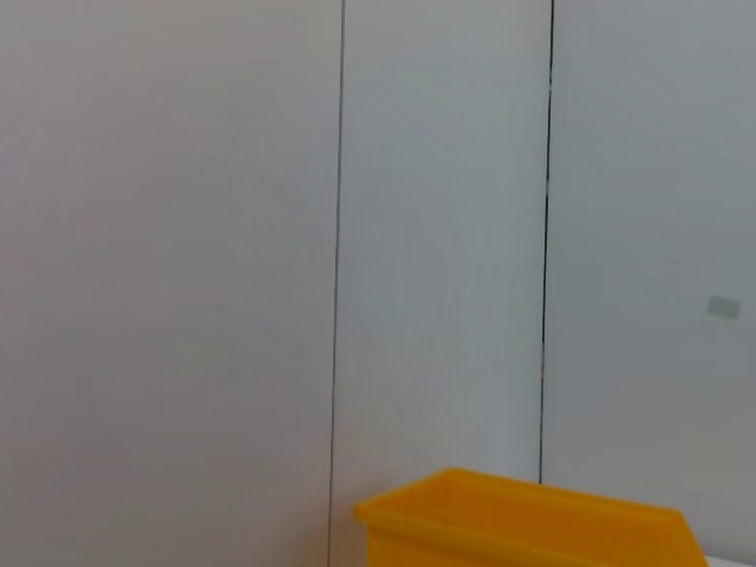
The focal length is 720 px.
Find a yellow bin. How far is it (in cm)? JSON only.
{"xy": [520, 520], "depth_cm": 54.7}
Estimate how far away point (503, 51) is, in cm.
78.4
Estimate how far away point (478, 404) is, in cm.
75.7
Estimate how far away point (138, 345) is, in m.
0.421
